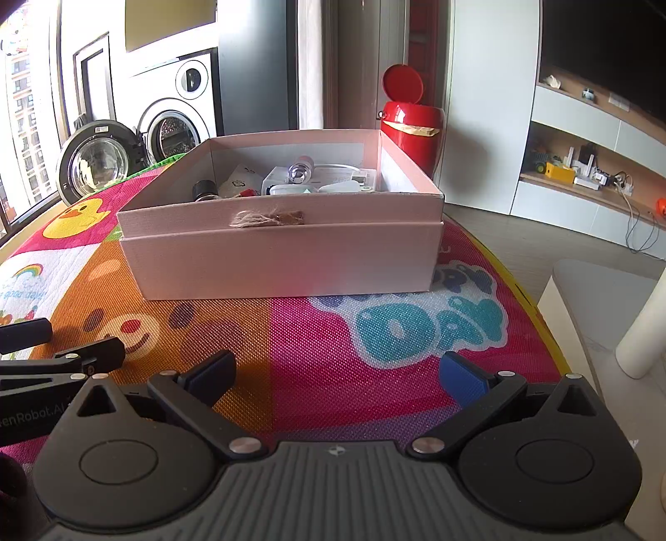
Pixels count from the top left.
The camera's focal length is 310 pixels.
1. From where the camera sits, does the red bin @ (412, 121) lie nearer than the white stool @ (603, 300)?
No.
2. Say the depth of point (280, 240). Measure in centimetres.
About 16.9 centimetres.
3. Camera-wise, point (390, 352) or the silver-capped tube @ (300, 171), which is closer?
Point (390, 352).
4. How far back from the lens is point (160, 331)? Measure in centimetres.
About 17.0 centimetres.
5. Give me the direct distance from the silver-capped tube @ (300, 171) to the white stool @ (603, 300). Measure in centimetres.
About 50.3 centimetres.
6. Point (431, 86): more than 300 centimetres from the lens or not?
No.
